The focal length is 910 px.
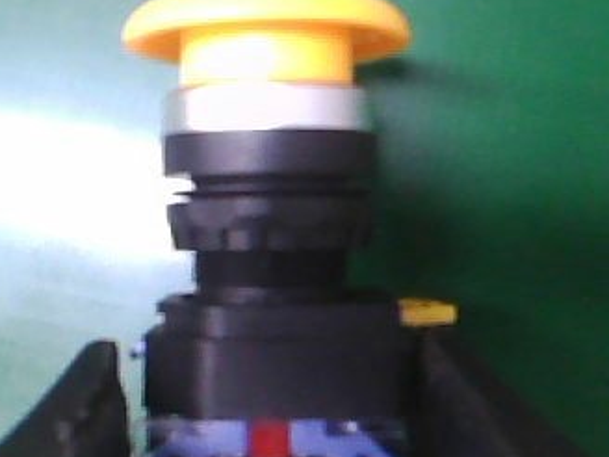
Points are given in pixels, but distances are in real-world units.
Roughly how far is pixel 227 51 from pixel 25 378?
0.252 ft

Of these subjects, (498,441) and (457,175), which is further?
(457,175)

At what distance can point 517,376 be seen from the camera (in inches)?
6.02

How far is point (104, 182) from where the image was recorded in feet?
0.507

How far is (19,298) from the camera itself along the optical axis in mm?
155

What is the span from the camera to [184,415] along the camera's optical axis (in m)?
0.103

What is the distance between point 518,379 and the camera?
153 mm

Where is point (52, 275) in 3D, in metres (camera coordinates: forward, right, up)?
(0.155, -0.043, -0.008)

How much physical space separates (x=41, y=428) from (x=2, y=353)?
0.069m

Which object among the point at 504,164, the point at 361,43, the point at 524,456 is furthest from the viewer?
the point at 504,164

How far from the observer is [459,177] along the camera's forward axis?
0.153 meters

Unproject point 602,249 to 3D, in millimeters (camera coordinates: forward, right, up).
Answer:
(152, 48, -3)

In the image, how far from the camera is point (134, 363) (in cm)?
15.3

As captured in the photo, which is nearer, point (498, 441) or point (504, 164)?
point (498, 441)

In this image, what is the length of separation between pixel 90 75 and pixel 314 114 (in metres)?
0.063

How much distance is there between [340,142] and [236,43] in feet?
0.056

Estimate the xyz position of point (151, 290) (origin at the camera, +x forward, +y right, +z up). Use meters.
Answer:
(0.155, -0.026, -0.010)

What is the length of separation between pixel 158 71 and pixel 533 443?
9.3 centimetres

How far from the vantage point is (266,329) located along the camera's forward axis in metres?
0.103

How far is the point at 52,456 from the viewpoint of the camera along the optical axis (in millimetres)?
86

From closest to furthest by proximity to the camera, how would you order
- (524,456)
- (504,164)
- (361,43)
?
(524,456) → (361,43) → (504,164)

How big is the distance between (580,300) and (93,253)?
81 millimetres
